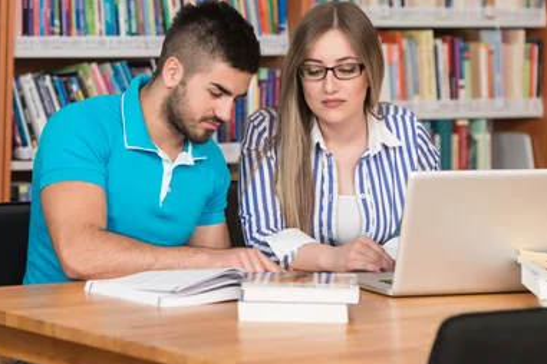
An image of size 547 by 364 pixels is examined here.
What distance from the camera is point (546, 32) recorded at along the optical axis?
7566 mm

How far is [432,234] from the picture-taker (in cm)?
379

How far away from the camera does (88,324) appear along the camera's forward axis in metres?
3.36

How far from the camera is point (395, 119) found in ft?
16.7

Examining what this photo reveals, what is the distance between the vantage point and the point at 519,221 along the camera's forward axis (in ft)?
12.8

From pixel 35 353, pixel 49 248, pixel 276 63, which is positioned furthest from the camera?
pixel 276 63

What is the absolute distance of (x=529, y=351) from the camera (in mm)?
2988

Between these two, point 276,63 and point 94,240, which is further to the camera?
point 276,63

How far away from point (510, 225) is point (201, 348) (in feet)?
3.20

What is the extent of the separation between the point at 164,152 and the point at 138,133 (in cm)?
9

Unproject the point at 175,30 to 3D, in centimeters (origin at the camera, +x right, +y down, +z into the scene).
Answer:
(-21, -33, 460)

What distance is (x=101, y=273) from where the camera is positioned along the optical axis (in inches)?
163

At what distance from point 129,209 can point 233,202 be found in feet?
1.93

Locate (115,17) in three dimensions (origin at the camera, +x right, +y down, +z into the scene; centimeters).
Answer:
(-48, -50, 649)

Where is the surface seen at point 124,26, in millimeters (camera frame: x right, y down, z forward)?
(-456, -476, 6496)

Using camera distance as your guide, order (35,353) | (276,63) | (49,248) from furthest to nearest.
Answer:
(276,63) → (49,248) → (35,353)

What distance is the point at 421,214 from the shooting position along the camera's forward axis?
375 cm

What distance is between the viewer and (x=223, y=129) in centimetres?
675

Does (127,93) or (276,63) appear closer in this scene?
(127,93)

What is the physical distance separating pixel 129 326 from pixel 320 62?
1.65 m

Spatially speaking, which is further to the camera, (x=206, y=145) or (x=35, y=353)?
(x=206, y=145)

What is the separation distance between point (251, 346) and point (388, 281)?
1.00 m

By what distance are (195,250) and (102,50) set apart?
7.41 feet
